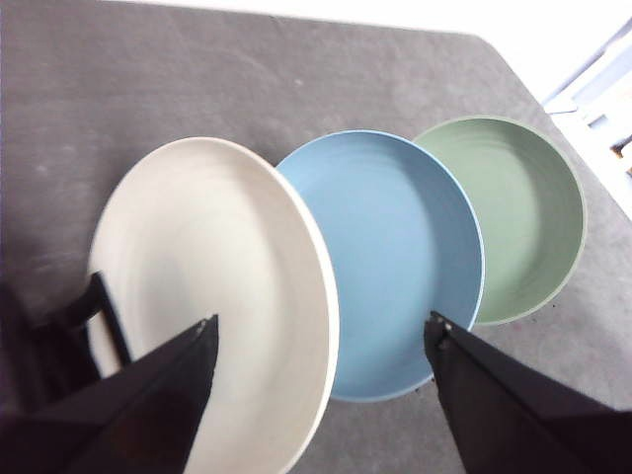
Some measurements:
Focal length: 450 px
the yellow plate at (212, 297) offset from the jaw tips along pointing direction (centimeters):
14.2
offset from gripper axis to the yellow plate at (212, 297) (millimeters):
left by 71 and down by 66
